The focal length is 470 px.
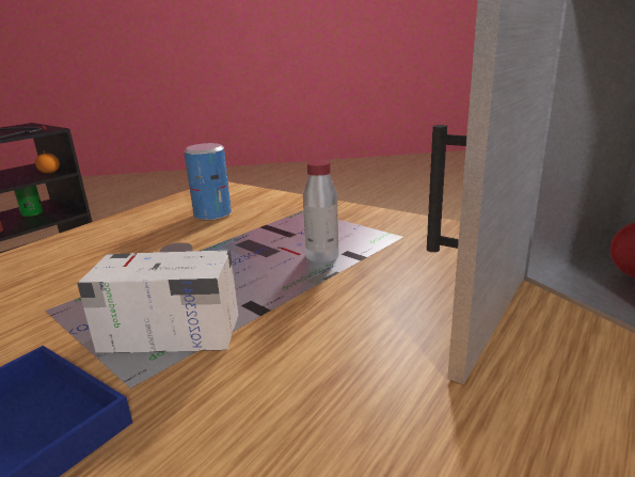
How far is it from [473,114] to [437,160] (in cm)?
5.6

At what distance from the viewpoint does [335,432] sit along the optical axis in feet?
1.181

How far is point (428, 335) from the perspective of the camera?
1.549 feet

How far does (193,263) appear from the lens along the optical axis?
0.464 meters

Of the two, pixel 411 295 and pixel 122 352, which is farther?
pixel 411 295

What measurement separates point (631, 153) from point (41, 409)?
687mm

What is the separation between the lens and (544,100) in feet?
1.531

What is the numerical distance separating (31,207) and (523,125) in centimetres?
160.2

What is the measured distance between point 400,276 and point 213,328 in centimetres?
24.9

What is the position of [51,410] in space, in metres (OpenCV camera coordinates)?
(-0.221, 0.143, 0.390)

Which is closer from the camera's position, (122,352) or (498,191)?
(498,191)

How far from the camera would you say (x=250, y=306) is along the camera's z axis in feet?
1.762

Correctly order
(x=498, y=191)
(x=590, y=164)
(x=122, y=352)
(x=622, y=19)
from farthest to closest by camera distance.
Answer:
1. (x=590, y=164)
2. (x=622, y=19)
3. (x=122, y=352)
4. (x=498, y=191)

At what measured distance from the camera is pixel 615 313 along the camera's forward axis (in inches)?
19.09

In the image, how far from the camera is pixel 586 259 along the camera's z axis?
59.9cm

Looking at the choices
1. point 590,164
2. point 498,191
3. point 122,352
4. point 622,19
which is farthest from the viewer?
point 590,164

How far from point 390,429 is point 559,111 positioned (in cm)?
36.8

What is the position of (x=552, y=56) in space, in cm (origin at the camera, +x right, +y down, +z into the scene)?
(22.5, -17.5, 45.6)

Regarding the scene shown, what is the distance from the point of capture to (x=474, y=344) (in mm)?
405

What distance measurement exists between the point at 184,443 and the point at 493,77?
34.0cm

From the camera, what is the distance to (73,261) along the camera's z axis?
674 mm

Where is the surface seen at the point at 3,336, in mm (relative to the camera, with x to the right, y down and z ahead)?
(-336, 105, 502)
